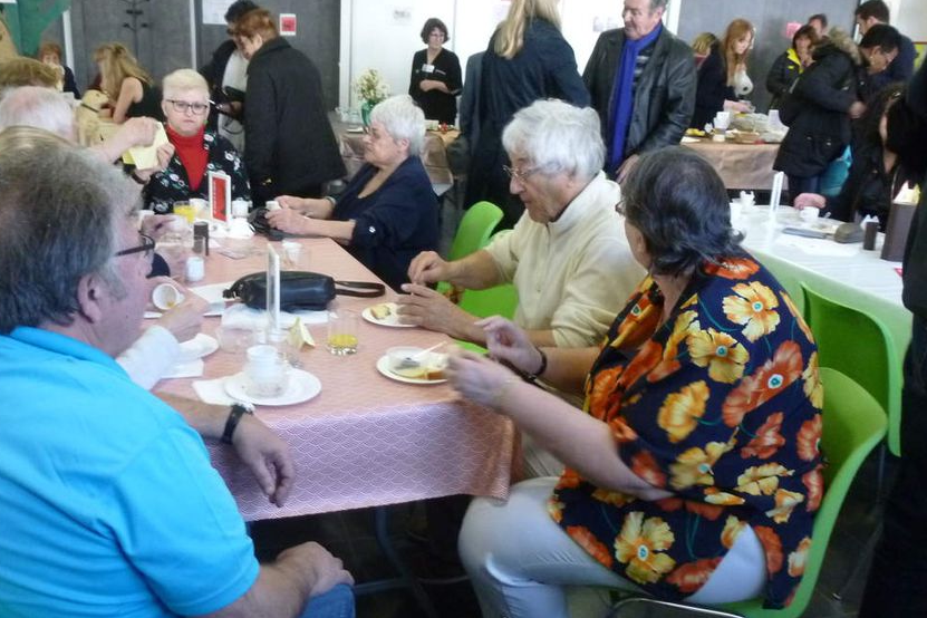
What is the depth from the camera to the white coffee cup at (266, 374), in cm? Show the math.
Opposite edges: (266, 343), (266, 398)
Physical size across the line of sight ≈ 9.9 cm
Apparent size = 398 - 343 = 55 px
Focal length ≈ 860 px
Distance from the camera = focal length * physical size / apparent size = 860 * 9.9 / 55 = 154.8 cm
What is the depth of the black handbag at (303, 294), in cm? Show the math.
Opposite edges: (222, 292), (384, 292)
Physical size across the line of sight ≈ 39.2 cm
Apparent size = 384 - 222 = 162 px
Distance from the camera = focal length * physical size / apparent size = 860 * 39.2 / 162 = 208.1 cm
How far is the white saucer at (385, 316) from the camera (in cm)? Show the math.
Opposite edges: (361, 313), (415, 327)
Physical size across the line of sight ≈ 13.2 cm
Apparent size = sqrt((415 - 361)^2 + (327 - 313)^2) = 56 px
Distance from the camera = focal length * physical size / apparent size = 860 * 13.2 / 56 = 202.7 cm
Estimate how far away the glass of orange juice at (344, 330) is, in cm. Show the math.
Opposite edges: (342, 311), (342, 356)
Physical size across the line of sight ≈ 10.2 cm
Apparent size = 356 - 311 = 45 px
Distance from the camera = focal length * physical size / apparent size = 860 * 10.2 / 45 = 194.9 cm
